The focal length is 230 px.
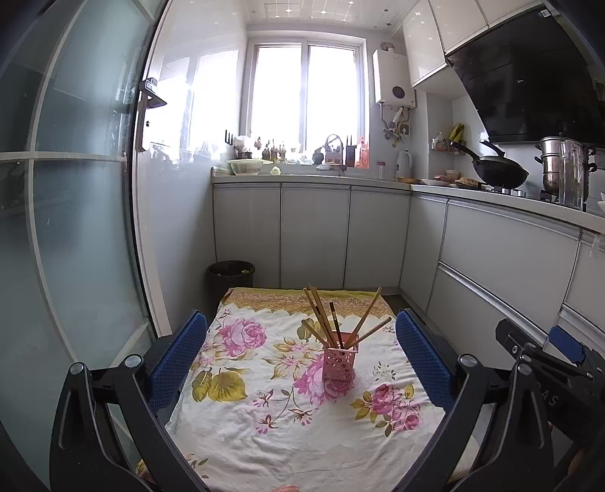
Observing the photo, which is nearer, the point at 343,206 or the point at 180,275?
the point at 180,275

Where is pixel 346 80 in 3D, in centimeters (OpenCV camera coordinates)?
(40.2, -152.3, 171.2)

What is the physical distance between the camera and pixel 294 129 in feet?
6.007

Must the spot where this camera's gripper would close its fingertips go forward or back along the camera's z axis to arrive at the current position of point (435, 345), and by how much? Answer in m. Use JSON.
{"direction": "back", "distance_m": 0.054}

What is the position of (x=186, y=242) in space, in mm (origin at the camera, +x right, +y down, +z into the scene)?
(-513, -22, 943)

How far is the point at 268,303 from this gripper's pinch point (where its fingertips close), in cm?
70.7

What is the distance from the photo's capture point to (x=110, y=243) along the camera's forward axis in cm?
33.2

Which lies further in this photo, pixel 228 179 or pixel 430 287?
pixel 228 179

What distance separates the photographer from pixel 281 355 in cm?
56.7

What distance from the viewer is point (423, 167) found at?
5.184ft

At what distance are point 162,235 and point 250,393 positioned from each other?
60.0 cm

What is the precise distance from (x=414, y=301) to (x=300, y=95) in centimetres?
187.5

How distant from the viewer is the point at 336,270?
1.447 m

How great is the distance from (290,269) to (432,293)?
0.847 m

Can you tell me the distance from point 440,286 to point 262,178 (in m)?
1.118

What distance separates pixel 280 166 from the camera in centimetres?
181.3

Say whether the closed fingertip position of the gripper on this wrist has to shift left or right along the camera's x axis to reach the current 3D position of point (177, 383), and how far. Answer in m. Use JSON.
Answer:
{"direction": "left", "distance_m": 0.050}

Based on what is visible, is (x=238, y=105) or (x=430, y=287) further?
(x=238, y=105)

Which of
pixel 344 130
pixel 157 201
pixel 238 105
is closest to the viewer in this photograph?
pixel 157 201

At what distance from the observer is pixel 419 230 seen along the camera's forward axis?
1.249 m

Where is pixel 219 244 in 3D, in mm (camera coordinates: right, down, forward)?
(-505, -17, 1358)

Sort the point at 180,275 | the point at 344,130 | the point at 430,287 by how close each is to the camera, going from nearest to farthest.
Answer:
the point at 180,275
the point at 430,287
the point at 344,130

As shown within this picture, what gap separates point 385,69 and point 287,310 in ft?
6.379

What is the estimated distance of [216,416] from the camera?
0.351 metres

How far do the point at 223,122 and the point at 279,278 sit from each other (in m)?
1.096

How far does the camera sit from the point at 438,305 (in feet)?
3.359

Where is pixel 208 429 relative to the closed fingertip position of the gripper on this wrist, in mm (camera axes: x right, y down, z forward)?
(-177, 310, 183)
